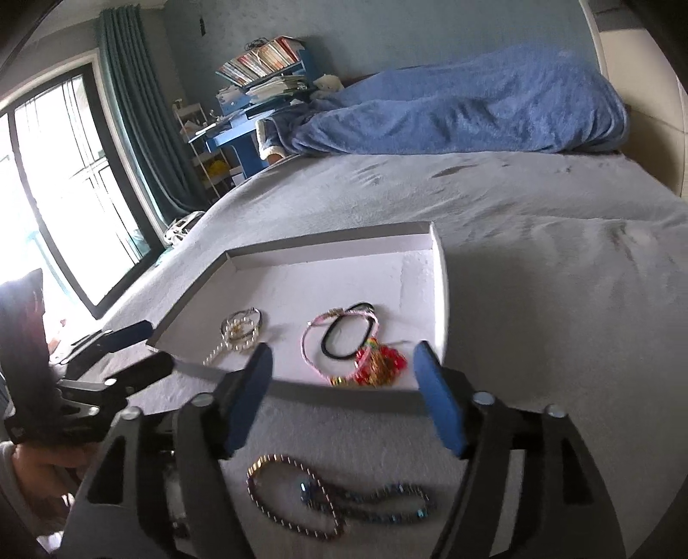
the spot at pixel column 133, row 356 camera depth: 282 mm.
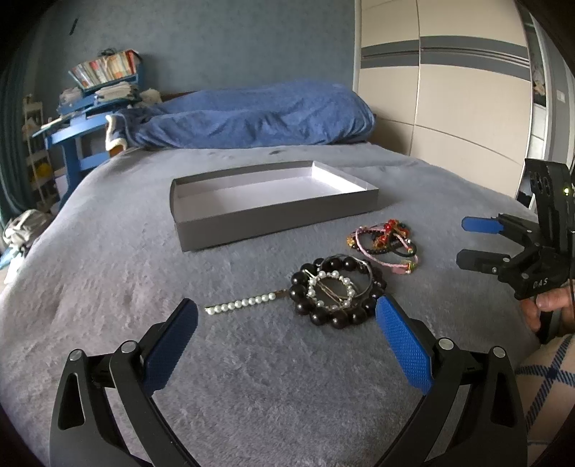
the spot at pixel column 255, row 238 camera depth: 254 mm.
